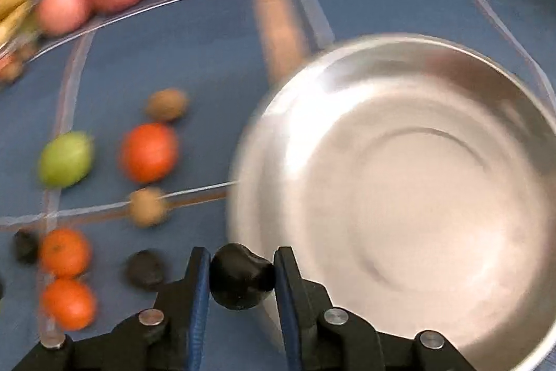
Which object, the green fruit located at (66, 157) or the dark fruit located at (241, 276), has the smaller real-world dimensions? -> dark fruit
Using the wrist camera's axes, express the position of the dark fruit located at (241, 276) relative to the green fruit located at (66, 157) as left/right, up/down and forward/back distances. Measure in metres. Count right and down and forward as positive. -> [0.124, 0.047, -0.099]
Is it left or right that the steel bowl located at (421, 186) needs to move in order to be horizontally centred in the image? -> left
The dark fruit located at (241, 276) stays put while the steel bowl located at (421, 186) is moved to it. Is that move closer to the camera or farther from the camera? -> closer
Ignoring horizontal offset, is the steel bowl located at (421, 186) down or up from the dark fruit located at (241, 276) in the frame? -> up
